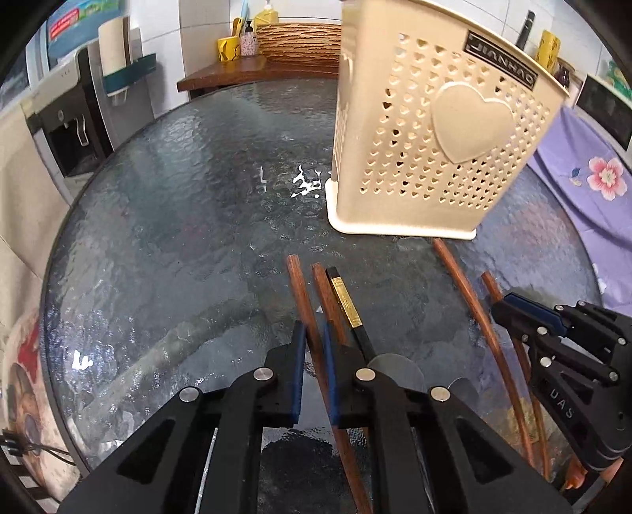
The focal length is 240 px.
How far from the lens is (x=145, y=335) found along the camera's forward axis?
0.121m

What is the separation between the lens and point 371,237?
0.174 metres

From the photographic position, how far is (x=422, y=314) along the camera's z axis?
0.470 ft

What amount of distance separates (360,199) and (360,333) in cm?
8.2

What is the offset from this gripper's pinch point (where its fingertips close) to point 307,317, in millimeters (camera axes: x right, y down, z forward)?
(-4, -6, 2)

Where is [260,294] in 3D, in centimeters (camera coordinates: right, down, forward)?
(-3.4, 1.7, 14.4)

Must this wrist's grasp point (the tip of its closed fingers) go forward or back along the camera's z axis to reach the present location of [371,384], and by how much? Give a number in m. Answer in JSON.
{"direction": "back", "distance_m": 0.060}

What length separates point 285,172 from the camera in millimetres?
211

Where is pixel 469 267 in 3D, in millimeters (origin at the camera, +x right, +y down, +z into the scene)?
(123, 1, 167)

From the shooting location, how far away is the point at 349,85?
0.093m

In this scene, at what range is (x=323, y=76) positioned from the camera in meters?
0.486

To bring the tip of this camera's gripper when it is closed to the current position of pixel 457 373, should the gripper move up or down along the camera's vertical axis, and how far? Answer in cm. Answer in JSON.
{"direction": "down", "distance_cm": 3.2}

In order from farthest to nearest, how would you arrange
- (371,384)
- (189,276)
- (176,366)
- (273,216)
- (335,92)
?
1. (335,92)
2. (273,216)
3. (189,276)
4. (176,366)
5. (371,384)

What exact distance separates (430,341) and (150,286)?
188 mm

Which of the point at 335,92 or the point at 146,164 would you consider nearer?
the point at 146,164

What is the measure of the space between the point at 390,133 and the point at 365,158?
0.068 ft

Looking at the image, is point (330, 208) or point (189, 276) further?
point (330, 208)

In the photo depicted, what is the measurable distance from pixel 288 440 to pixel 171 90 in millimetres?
932

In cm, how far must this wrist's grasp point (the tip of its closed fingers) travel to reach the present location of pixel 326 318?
0.9

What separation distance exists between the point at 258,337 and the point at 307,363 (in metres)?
0.031

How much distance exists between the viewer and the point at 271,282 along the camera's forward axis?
14.9 centimetres

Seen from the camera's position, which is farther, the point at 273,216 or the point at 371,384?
the point at 273,216

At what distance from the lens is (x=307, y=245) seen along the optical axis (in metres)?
0.167

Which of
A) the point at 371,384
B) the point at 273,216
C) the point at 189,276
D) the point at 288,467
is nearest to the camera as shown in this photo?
the point at 371,384

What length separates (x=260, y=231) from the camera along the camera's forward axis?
0.170 m

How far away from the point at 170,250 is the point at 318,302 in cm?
11.6

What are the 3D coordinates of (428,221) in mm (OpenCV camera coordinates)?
(84, -33, 166)
